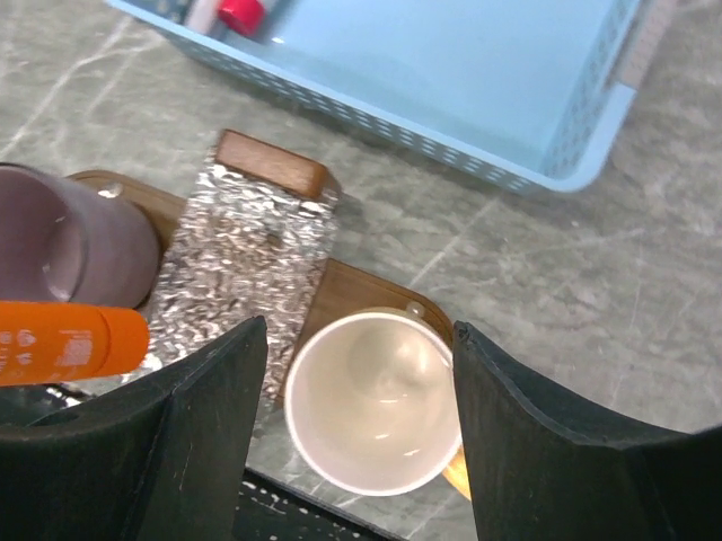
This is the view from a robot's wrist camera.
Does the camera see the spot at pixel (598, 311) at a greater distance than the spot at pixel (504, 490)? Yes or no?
yes
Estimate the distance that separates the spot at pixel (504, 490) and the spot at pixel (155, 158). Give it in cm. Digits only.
34.5
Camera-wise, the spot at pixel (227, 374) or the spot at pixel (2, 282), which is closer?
spot at pixel (227, 374)
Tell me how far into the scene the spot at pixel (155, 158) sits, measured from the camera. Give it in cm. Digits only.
35.7
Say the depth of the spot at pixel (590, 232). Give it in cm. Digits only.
33.2
